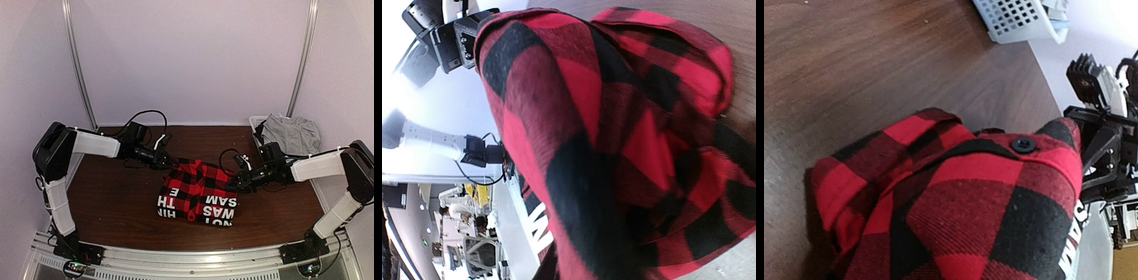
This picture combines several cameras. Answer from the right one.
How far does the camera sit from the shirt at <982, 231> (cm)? 8.3 cm.
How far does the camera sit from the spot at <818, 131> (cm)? 16.7 cm.
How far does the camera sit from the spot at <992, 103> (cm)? 36.5 cm.
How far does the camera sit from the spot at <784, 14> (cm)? 16.0 cm.
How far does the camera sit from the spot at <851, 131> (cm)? 18.8 cm.
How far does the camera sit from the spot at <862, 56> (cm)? 21.2 cm.
